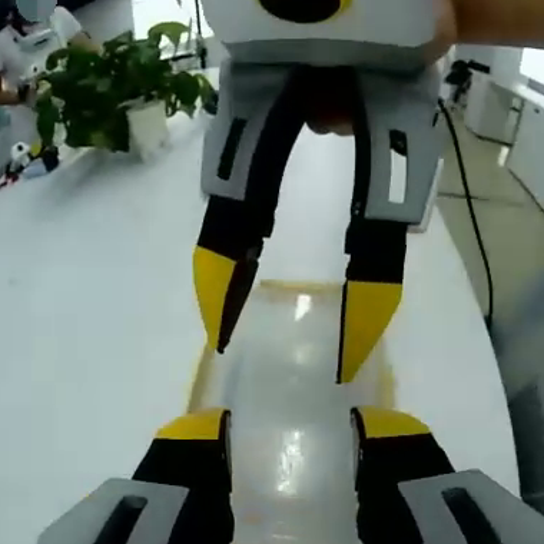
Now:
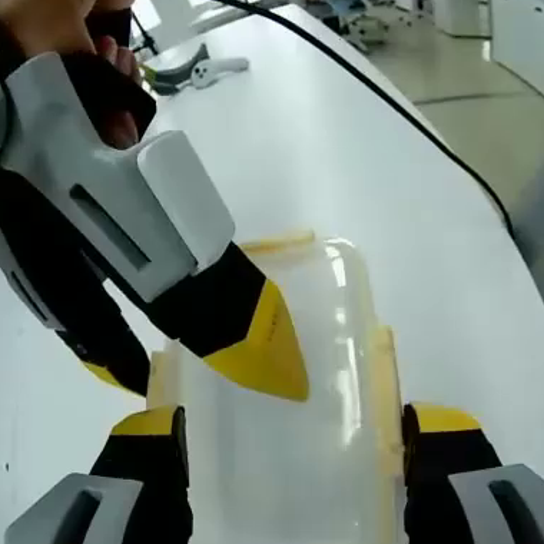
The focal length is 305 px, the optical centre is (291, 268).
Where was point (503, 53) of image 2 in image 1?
[517, 163]
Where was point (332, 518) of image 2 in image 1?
[311, 526]
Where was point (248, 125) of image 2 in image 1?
[289, 174]
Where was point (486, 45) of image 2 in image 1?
[504, 151]
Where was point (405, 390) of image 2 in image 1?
hidden
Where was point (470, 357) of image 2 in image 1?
[442, 413]
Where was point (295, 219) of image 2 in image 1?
[320, 272]
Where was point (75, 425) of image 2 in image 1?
[57, 394]
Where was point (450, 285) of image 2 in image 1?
[435, 356]
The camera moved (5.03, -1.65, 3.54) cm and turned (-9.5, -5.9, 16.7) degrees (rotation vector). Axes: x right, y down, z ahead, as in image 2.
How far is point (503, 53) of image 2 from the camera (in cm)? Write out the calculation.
Match in image 1: (517, 163)
Lens distortion: too large to triangulate
Estimated depth ≈ 166.4 cm
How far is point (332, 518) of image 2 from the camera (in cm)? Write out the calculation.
Match in image 1: (311, 526)
Lens distortion: too large to triangulate
Estimated depth ≈ 13.6 cm
